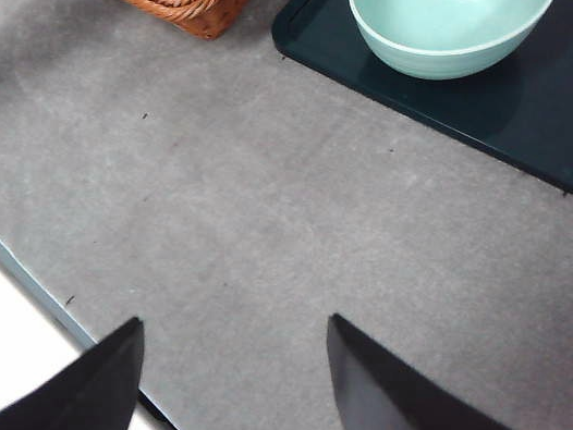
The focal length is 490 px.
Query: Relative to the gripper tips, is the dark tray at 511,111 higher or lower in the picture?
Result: In the picture, the dark tray at 511,111 appears higher than the gripper tips.
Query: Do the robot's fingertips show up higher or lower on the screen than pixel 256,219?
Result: The robot's fingertips are lower in the 2D image.
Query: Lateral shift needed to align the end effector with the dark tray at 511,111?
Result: Roughly 17.8 cm right for the dark tray at 511,111.
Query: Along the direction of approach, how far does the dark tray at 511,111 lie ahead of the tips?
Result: Something like 21.5 cm.
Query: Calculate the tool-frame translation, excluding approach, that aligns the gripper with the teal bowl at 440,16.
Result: Aligning the claw with the teal bowl at 440,16 in the tool frame takes 15.0 cm right and 7.6 cm up.
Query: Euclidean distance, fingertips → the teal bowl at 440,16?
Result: About 32.7 cm straight-line.
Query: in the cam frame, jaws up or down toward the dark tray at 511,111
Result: The gripper should go up.
